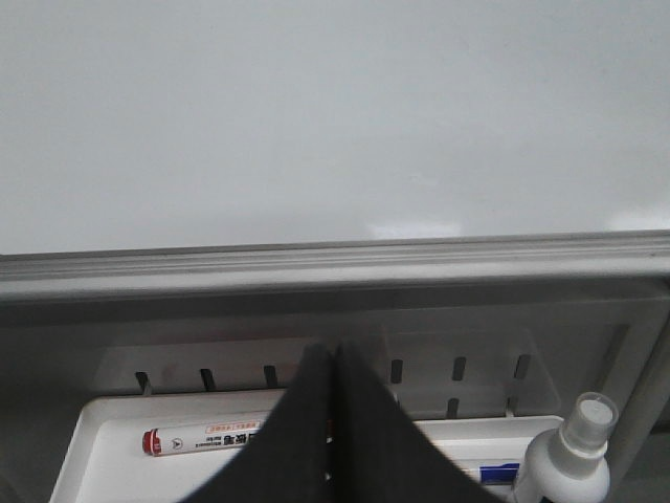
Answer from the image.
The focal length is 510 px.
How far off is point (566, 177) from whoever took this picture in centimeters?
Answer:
Around 24 cm
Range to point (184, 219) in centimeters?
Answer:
Around 23 cm
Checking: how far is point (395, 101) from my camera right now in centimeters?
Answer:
Around 24 cm
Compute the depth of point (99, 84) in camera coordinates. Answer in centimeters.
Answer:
Around 23 cm
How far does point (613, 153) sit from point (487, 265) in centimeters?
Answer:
Around 8 cm
